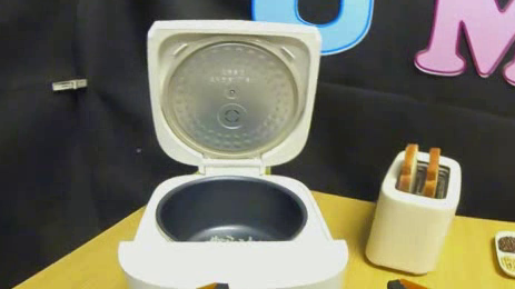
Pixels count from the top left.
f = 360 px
(1) Where along the depth axis is the lid, counting from the camera in centimeters?
Solution: Maybe 47.8cm.
(2) Find the true width of the lid. I need it in centimeters.
Solution: Maybe 23.7cm.
